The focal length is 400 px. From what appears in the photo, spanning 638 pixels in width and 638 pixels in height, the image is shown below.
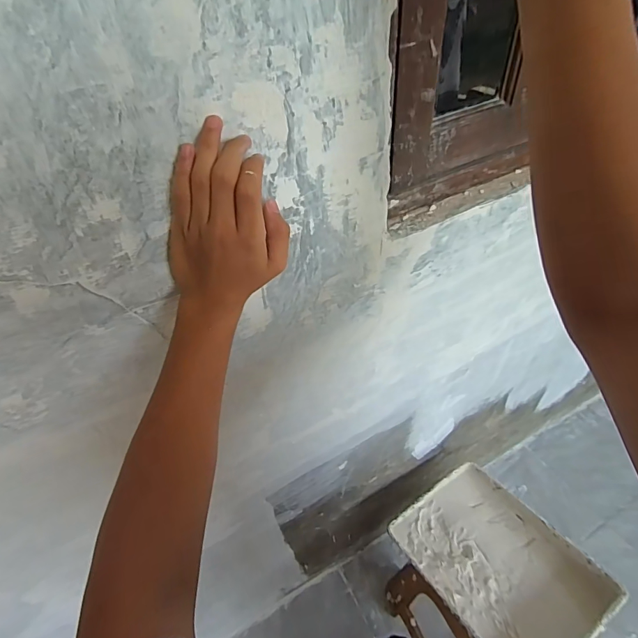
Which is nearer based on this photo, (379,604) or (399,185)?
(399,185)

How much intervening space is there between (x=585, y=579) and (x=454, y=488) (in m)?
0.265

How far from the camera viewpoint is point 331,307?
0.489 meters

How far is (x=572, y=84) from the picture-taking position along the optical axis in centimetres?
23.0

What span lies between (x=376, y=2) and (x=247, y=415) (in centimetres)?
47.0

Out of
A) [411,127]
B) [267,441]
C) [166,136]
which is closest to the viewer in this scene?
[166,136]

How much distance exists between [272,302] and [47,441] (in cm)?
26.8

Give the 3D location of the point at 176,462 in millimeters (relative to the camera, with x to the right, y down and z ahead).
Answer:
(-105, 105, 293)

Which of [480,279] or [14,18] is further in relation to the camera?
[480,279]

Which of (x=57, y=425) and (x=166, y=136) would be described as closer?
(x=166, y=136)

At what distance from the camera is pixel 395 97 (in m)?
0.394

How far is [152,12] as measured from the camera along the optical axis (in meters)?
0.235

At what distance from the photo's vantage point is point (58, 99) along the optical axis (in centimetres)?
23.6

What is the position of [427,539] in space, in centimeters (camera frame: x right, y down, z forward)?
(23.2, 47.5, 89.5)

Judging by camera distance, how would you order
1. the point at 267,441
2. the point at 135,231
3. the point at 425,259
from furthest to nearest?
the point at 267,441 > the point at 425,259 > the point at 135,231

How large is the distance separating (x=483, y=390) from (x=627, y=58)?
32.17 inches

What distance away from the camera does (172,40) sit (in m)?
0.249

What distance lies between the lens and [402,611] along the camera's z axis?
1.087 meters

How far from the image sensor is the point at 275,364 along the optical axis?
0.504 m

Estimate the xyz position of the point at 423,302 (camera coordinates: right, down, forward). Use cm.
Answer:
(14.9, -2.5, 58.2)

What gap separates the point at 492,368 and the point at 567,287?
0.669 metres

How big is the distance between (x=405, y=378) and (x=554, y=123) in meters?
0.522

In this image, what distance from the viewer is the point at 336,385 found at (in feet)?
1.986
